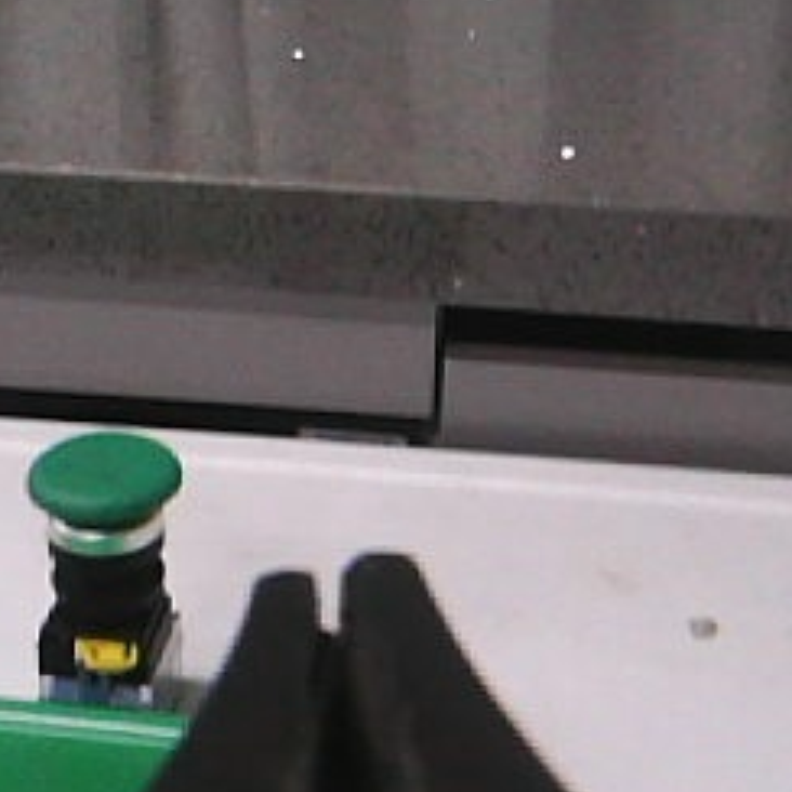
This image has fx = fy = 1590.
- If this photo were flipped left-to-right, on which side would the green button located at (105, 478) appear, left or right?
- Right.
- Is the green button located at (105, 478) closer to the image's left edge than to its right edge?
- Yes.
